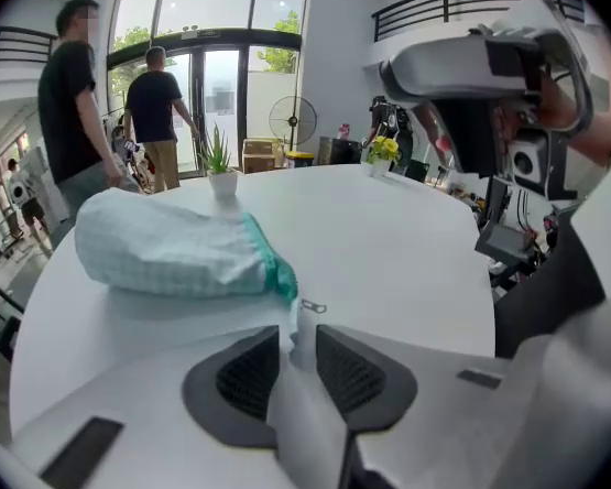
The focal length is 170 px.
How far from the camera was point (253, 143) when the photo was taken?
2.319 meters

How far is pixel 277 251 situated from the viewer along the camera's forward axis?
18.8 cm

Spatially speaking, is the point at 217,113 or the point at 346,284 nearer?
the point at 346,284

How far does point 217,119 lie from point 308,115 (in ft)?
5.127

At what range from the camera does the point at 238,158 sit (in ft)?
8.902

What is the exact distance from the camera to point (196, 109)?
6.514ft

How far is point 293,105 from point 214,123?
4.553 ft

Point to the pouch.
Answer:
(171,254)

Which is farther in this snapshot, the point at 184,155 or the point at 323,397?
the point at 184,155

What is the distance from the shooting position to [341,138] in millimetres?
2348

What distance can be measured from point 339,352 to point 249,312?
0.078 m

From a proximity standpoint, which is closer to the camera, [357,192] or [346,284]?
[346,284]

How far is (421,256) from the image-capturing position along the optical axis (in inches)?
8.59

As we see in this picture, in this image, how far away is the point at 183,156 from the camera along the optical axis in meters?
2.373

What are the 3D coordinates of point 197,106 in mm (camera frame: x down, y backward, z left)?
(-2323, -1960, 1766)

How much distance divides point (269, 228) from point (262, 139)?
9.587 feet

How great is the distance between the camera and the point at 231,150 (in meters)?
2.610

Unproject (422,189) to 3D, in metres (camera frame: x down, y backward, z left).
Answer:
(-0.225, -0.595, -0.484)
